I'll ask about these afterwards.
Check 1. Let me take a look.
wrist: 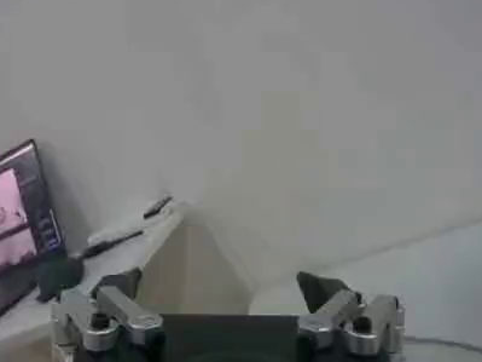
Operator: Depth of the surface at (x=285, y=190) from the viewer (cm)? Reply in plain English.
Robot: It's 70 cm away.
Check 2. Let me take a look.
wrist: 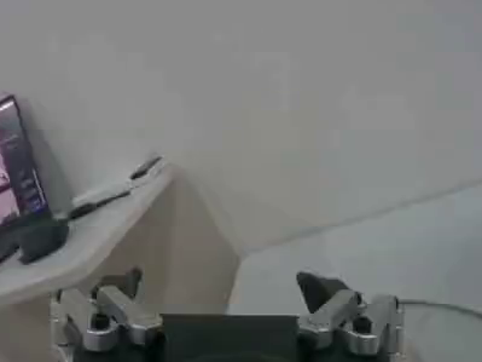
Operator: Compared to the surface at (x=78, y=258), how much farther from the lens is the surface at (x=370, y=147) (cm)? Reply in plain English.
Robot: The surface at (x=370, y=147) is 23 cm farther back.
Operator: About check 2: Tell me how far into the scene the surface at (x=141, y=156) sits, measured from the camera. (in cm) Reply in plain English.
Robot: Around 71 cm.
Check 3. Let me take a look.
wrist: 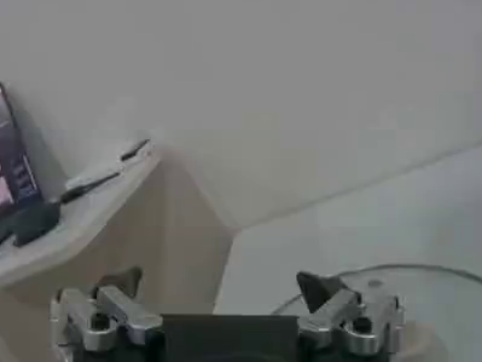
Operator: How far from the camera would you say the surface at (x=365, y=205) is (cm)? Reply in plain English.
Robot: About 63 cm from the camera.
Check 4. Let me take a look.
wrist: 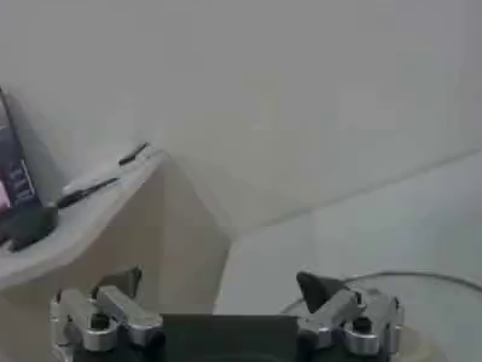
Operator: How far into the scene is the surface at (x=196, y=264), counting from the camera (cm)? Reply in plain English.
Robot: Around 77 cm.
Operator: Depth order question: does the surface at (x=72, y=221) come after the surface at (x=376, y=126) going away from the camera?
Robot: no
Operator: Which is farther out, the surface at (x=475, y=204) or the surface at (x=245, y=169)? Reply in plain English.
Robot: The surface at (x=245, y=169) sits farther back.
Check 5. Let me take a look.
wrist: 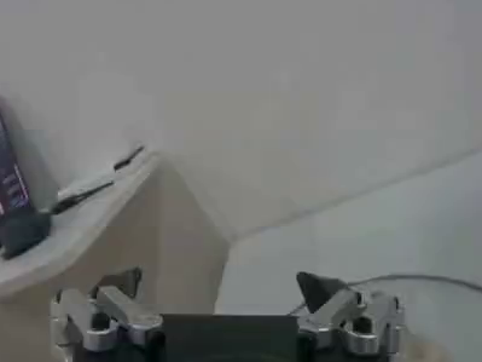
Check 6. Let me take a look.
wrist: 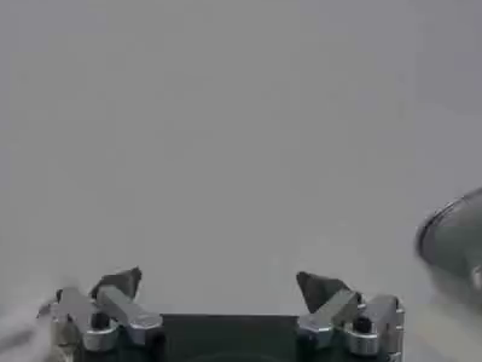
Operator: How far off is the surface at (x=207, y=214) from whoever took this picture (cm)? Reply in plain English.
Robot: It's about 47 cm away.
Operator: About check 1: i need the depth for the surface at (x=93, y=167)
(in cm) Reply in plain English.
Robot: It's 75 cm away.
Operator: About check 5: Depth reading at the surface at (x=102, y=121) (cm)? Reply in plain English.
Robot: Close to 69 cm.
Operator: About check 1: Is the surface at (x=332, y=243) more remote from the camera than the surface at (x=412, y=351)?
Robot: yes
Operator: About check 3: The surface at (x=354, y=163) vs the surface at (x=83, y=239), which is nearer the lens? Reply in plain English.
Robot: The nearer one is the surface at (x=83, y=239).
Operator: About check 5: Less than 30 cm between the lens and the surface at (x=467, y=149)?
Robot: no
